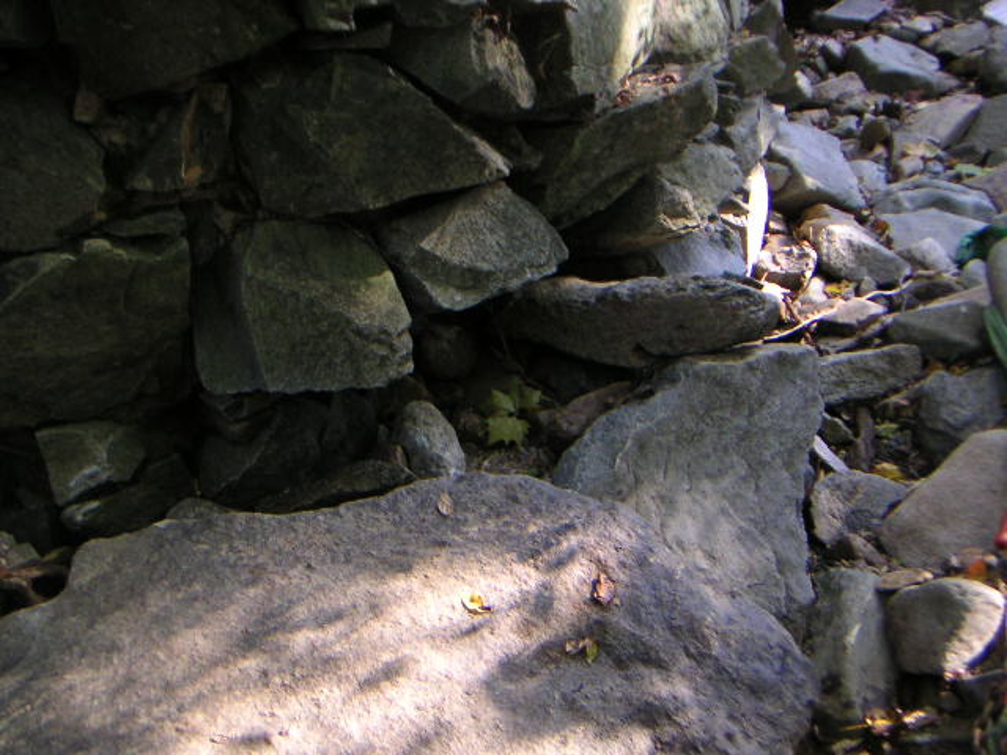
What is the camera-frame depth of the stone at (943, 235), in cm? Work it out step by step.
Edge pixels: (881, 215), (981, 228)
Physical size across the line of sight ≈ 29.8 cm
Size in the image = √((981 - 881)² + (228 - 215)²) = 101 px
Focal length ≈ 1220 px
Depth = focal length × physical size / size in the image = 1220 × 29.8 / 101 = 360.0 cm
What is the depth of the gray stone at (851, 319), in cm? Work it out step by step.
Edge pixels: (817, 331), (878, 303)
Physical size across the line of sight ≈ 15.7 cm
Size in the image = √((878 - 817)² + (331 - 303)²) = 67 px
Depth = focal length × physical size / size in the image = 1220 × 15.7 / 67 = 285.9 cm
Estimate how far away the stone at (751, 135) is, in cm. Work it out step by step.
Edge pixels: (749, 98), (749, 171)
Physical size across the line of sight ≈ 23.0 cm
Size in the image = 171 - 98 = 73 px
Depth = focal length × physical size / size in the image = 1220 × 23.0 / 73 = 384.4 cm
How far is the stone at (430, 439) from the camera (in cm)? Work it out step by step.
Edge pixels: (425, 400), (425, 478)
Physical size across the line of sight ≈ 14.0 cm
Size in the image = 478 - 400 = 78 px
Depth = focal length × physical size / size in the image = 1220 × 14.0 / 78 = 219.0 cm
